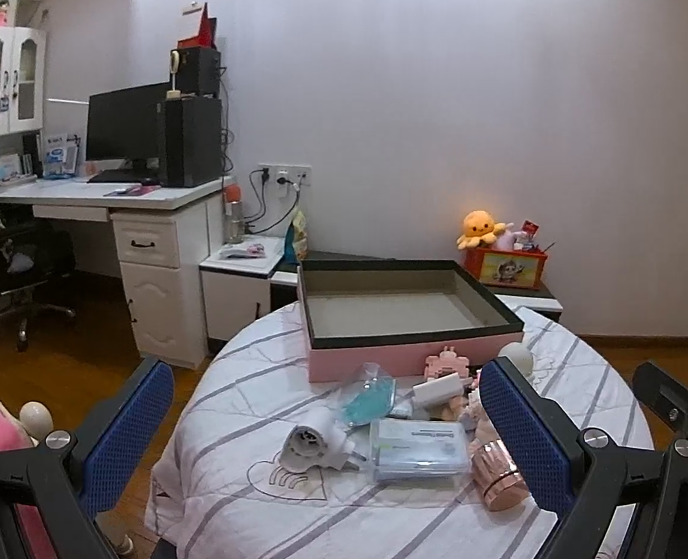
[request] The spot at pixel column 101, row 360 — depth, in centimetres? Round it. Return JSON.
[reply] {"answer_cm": 138}
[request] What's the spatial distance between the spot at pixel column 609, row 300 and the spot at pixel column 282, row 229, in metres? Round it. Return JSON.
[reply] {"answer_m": 1.77}
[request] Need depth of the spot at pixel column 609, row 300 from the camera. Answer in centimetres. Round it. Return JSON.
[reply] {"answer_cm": 163}
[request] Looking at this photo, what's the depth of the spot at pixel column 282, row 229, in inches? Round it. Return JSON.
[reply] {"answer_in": 67}
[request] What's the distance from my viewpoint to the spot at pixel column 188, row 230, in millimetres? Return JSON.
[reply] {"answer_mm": 1294}
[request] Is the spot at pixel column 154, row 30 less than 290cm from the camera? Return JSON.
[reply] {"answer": true}
